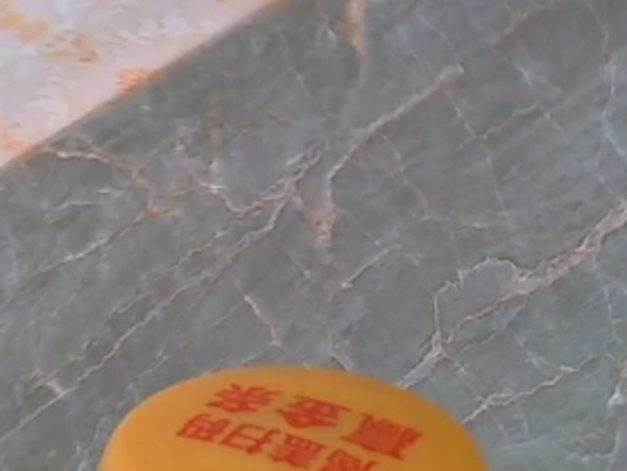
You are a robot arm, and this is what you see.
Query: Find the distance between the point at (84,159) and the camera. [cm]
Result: about 36.7 cm
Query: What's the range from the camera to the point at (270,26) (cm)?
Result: about 32.7 cm
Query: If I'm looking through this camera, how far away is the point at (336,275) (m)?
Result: about 0.299 m
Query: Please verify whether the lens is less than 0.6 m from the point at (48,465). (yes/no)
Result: yes
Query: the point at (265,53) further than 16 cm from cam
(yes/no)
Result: yes
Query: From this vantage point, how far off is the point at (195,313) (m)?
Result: about 0.327 m
